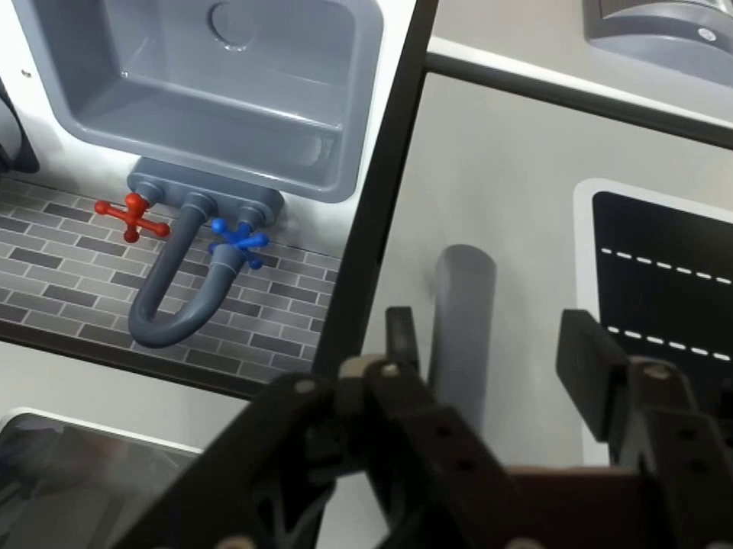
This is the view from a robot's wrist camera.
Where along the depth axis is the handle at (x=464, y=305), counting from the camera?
164mm
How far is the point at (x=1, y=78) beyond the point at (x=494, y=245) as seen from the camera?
242mm
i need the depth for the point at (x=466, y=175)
237mm
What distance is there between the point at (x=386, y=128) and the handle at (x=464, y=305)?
114mm
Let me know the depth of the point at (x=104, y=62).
487mm
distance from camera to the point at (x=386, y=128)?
248mm
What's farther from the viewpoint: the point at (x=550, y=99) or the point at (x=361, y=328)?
the point at (x=550, y=99)
